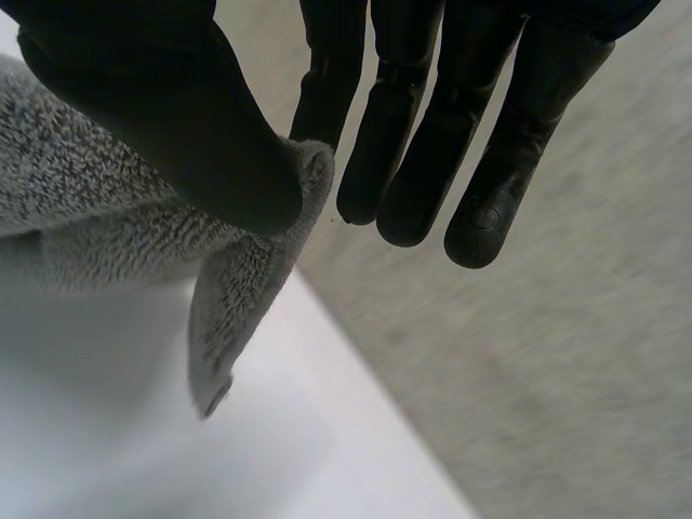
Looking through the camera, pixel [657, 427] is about 506 millimetres away.
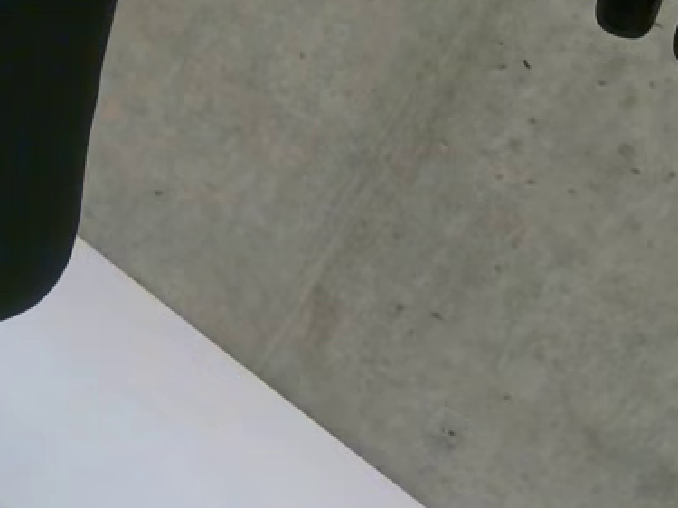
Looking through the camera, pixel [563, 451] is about 671 millimetres away.
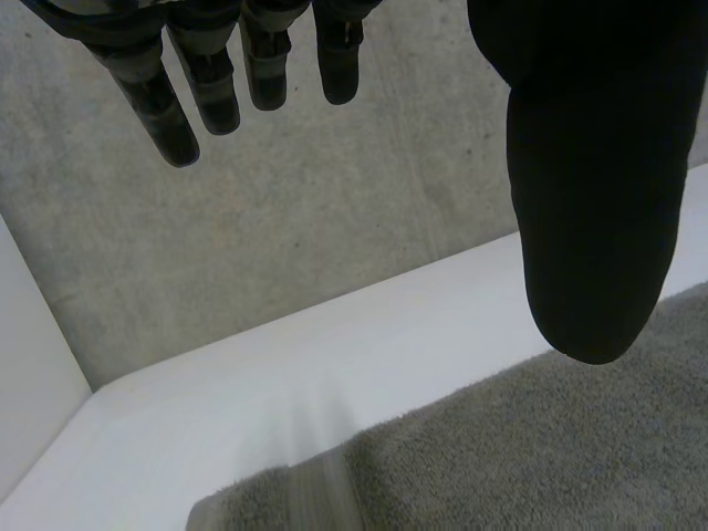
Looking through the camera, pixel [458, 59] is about 648 millimetres away.
